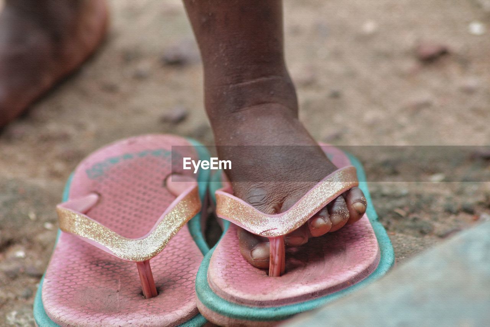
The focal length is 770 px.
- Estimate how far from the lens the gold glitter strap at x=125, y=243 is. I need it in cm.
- About 26.4 centimeters
